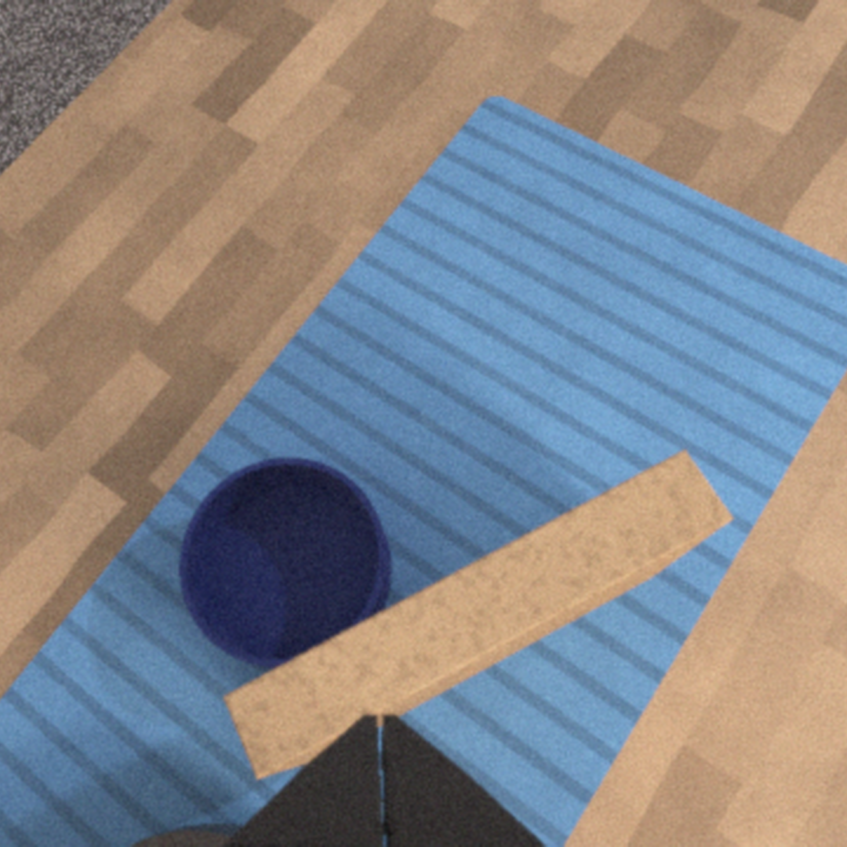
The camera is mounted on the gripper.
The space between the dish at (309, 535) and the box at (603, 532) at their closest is 0.3 inches.
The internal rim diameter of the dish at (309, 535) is 3.1 inches.
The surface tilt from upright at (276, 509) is 90 degrees.
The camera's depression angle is 70 degrees.
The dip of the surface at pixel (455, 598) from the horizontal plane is 0 degrees.
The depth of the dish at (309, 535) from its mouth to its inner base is 1.2 inches.
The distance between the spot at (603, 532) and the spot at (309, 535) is 6.1 inches.
